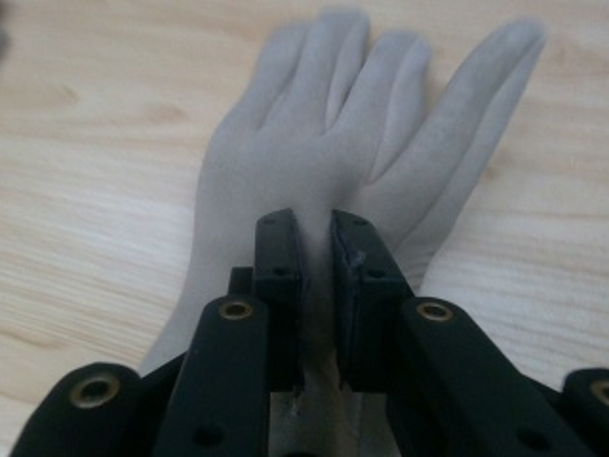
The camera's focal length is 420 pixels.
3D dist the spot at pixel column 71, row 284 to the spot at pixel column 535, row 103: 17.5 centimetres
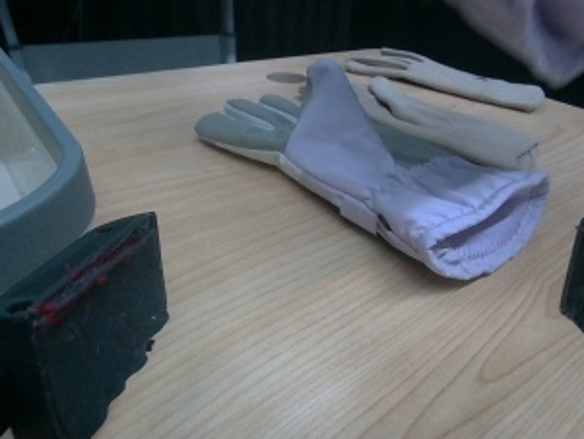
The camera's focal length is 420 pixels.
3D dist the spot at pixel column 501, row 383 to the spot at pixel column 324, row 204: 14.4 centimetres
